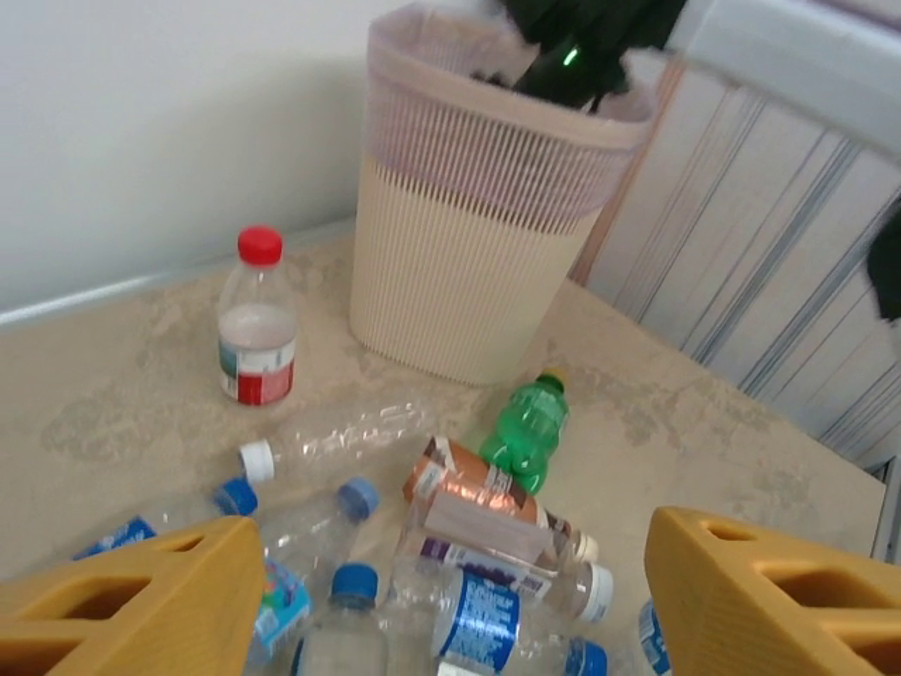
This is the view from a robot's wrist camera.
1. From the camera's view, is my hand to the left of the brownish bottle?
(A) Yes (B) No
(A) Yes
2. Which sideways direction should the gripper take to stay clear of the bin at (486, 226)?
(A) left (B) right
(A) left
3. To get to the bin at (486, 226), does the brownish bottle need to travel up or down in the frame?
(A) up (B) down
(A) up
